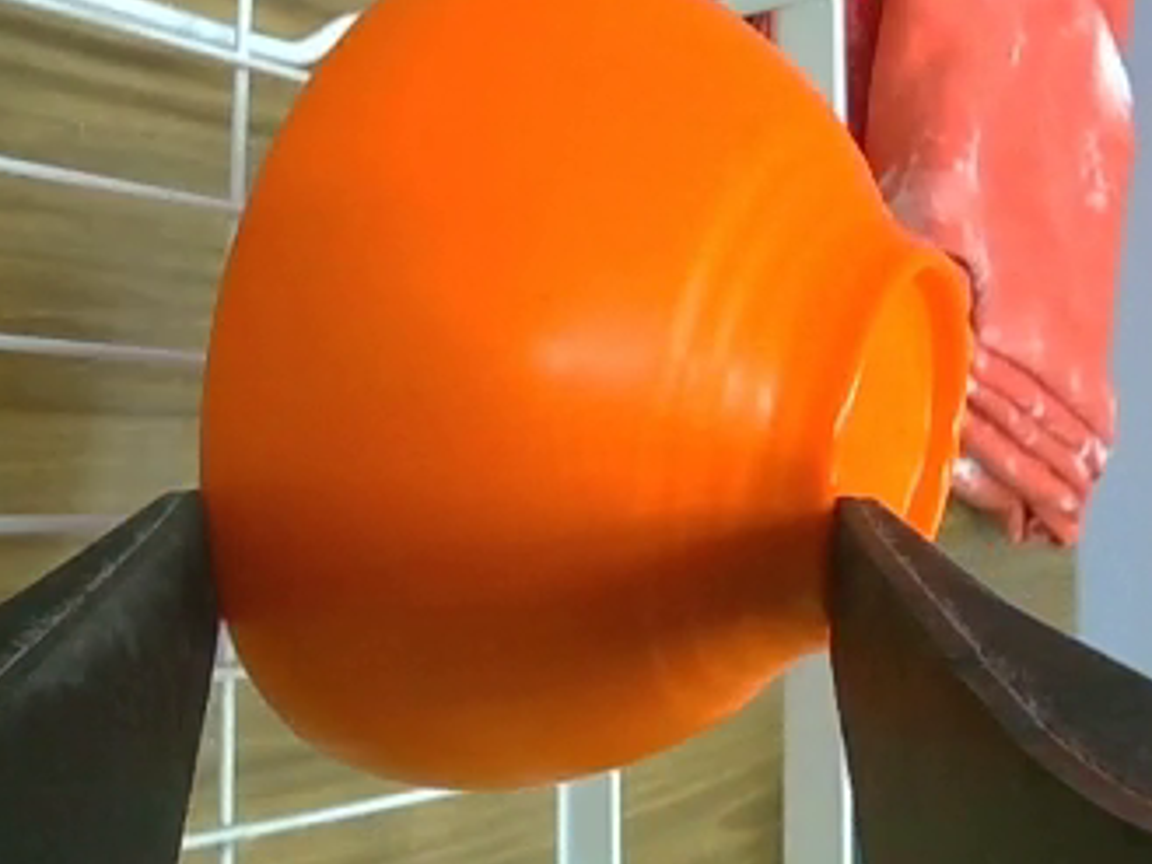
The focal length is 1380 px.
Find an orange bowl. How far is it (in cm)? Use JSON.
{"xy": [579, 309], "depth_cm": 13.3}
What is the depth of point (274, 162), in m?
0.142
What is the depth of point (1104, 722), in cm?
8.6
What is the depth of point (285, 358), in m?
0.136
